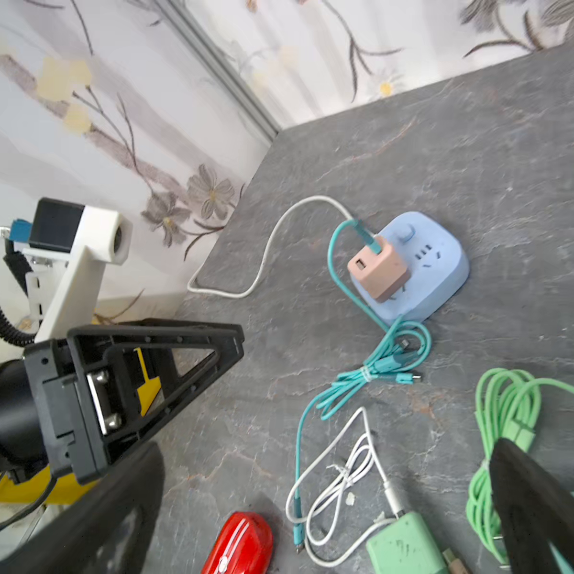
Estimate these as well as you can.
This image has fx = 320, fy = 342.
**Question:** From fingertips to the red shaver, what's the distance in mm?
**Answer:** 248

